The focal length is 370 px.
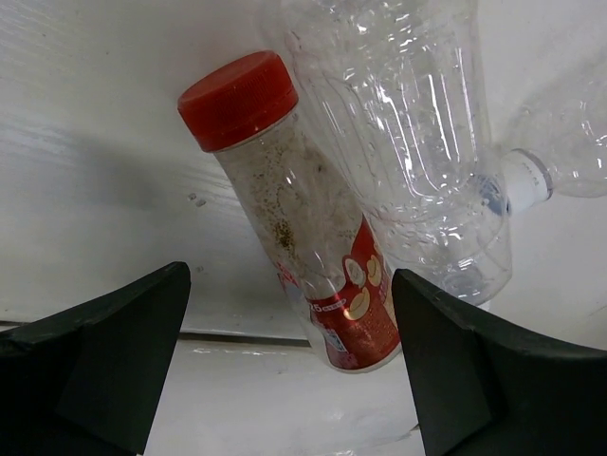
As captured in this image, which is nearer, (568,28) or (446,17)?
(446,17)

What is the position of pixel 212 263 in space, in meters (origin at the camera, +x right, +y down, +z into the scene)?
(-0.047, 0.016, 0.192)

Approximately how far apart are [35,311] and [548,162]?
1.011 ft

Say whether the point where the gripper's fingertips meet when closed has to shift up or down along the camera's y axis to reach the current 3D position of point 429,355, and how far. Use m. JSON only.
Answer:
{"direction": "down", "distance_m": 0.018}

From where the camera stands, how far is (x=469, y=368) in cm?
7.9

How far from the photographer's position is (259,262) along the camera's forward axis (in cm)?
20.3

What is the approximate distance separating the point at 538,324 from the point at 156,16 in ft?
1.410

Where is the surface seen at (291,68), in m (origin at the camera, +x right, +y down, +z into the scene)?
(-0.005, -0.067, 0.152)

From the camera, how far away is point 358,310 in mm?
157

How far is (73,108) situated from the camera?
0.132 m

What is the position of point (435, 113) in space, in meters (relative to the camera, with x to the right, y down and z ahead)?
(0.068, -0.060, 0.190)

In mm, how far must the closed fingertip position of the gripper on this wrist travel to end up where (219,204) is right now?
51

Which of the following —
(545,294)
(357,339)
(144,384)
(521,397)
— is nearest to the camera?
(521,397)

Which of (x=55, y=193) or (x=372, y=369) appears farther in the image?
(x=372, y=369)

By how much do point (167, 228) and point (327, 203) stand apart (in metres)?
0.078

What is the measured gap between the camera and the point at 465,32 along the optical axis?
0.563 feet

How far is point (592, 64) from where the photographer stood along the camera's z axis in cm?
21.2

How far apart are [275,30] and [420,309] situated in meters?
0.114

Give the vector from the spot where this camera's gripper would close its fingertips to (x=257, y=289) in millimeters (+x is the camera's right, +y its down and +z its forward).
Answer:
(-20, 16, 64)

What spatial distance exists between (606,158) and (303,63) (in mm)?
248

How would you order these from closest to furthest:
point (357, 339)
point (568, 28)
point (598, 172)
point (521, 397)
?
point (521, 397)
point (357, 339)
point (568, 28)
point (598, 172)

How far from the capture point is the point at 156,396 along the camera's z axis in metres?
0.121

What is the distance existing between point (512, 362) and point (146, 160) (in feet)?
0.468

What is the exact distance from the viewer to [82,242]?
16.0 cm

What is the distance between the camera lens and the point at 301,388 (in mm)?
280

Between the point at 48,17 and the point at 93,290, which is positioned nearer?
the point at 48,17

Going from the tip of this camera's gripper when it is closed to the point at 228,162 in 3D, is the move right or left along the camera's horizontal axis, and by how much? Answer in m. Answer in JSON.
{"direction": "left", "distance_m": 0.021}
